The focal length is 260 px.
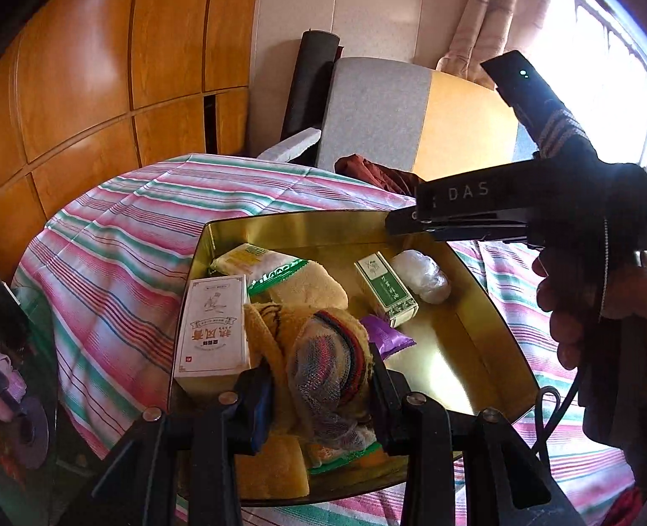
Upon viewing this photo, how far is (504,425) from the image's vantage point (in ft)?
0.172

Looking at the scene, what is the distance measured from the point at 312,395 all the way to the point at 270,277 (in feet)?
0.499

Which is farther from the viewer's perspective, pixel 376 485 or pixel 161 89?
pixel 161 89

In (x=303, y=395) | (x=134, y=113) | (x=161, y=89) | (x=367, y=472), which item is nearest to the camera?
(x=303, y=395)

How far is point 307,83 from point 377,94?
310 millimetres

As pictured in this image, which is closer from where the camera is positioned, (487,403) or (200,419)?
(200,419)

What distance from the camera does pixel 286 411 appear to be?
8.5 centimetres

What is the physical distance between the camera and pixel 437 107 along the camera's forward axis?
773 mm

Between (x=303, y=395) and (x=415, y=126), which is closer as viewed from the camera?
(x=303, y=395)

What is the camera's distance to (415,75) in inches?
29.65

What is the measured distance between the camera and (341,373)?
0.085 meters

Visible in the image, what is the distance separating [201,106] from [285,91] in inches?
17.85

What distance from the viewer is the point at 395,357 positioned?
22.3cm

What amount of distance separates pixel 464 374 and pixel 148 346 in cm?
31.0

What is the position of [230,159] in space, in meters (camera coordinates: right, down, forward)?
(-0.227, -0.257, 0.572)

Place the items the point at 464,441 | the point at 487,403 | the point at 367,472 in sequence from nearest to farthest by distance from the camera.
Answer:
the point at 464,441 → the point at 367,472 → the point at 487,403

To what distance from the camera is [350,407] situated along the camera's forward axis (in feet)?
0.278

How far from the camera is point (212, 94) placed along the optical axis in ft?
2.885

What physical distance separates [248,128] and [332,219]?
4.068ft

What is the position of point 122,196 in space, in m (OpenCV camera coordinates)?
(-0.446, -0.158, 0.434)

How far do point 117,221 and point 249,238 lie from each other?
11.46 inches

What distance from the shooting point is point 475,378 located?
0.206 m

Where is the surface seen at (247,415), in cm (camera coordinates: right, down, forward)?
(-2.3, 4.7, 6.7)
